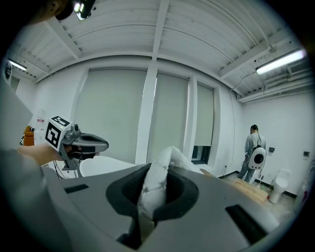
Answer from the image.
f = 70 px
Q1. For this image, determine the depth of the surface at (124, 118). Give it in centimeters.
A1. 135.5 centimeters

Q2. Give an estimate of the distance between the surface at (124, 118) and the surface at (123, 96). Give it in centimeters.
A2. 46.0 centimeters

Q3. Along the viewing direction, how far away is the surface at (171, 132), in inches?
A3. 59.5 inches

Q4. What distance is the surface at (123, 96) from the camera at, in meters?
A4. 1.344 meters

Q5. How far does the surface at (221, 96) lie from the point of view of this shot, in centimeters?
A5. 152.5 centimeters

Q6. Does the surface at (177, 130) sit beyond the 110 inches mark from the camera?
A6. No

